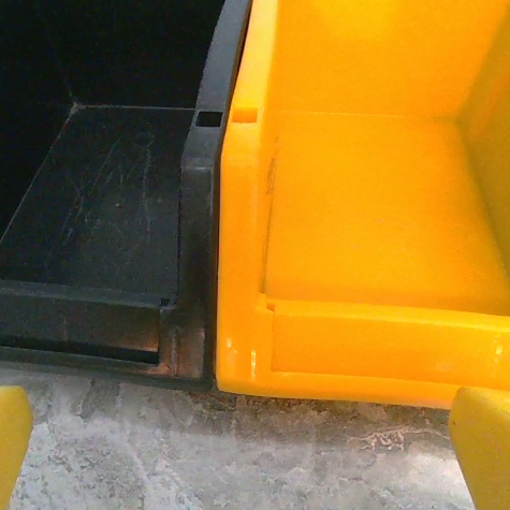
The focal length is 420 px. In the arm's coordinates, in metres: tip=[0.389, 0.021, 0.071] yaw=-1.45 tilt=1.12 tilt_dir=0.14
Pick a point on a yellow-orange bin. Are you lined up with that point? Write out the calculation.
Yellow-orange bin: at (395, 242)
Where the gripper would land if lowered straight down: (243, 466)
Gap right in the picture ≈ 0.067 m
Gap up in the picture ≈ 0.090 m
Picture right, in the arm's axes = (cos(yaw), sin(yaw)) = (cos(-1.45), sin(-1.45)) = (0.121, -0.993)
Picture up, in the arm's axes = (-sin(yaw), cos(yaw)) = (0.993, 0.121)
Move = gap right × picture right + gap up × picture up = 0.067 × (0.121, -0.993) + 0.090 × (0.993, 0.121) = (0.097, -0.056) m
Goal = tip + move = (0.389, 0.021) + (0.097, -0.056) = (0.486, -0.035) m
Length of the move = √(0.097² + (-0.056)²) = 0.112 m
Lined up (within 0.02 m)? 0.112 ≥ 0.02, so no
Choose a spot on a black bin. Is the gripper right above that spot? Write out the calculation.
Black bin: at (54, 122)
Where the gripper would land if lowered straight down: (243, 466)
Gap right in the picture ≈ -0.105 m
Gap up in the picture ≈ 0.172 m
Picture right, in the arm's axes = (cos(yaw), sin(yaw)) = (cos(-1.45), sin(-1.45)) = (0.121, -0.993)
Picture up, in the arm's axes = (-sin(yaw), cos(yaw)) = (0.993, 0.121)
Move = gap right × picture right + gap up × picture up = -0.105 × (0.121, -0.993) + 0.172 × (0.993, 0.121) = (0.158, 0.125) m
Goal = tip + move = (0.389, 0.021) + (0.158, 0.125) = (0.547, 0.146) m
Length of the move = √(0.158² + 0.125²) = 0.201 m
Lined up (within 0.02 m)? 0.201 ≥ 0.02, so no
